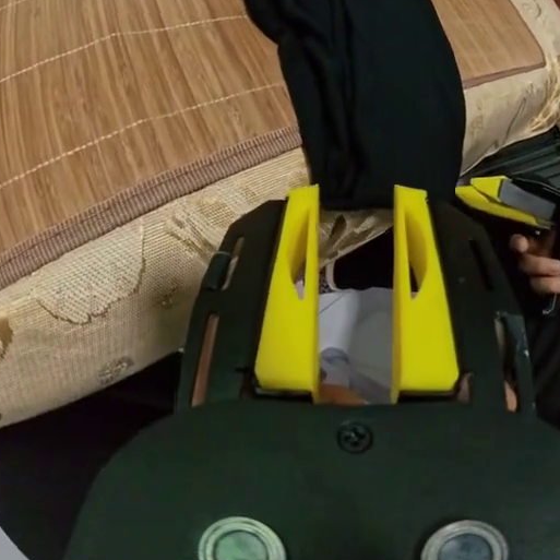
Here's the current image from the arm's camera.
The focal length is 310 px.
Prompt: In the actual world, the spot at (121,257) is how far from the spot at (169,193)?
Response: 4.9 centimeters

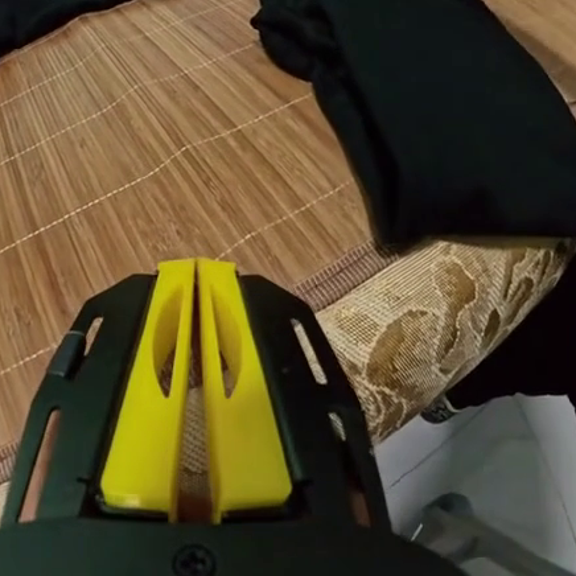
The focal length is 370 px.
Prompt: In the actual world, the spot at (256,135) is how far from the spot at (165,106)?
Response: 7.6 centimeters

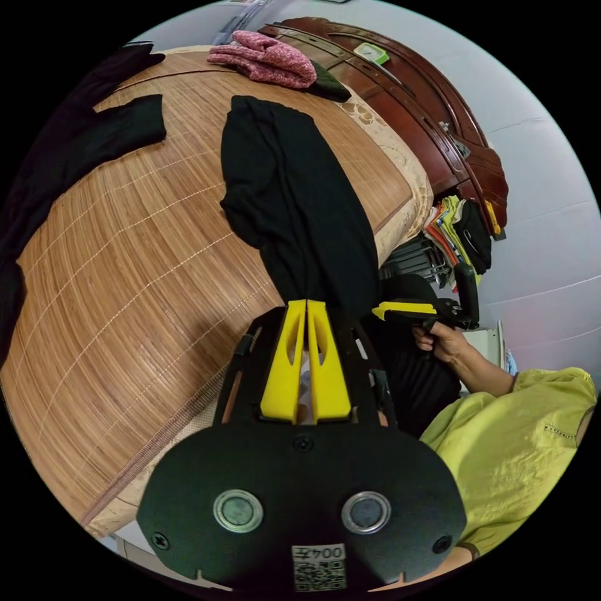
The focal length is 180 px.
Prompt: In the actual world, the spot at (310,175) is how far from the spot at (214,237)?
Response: 20.6 centimeters

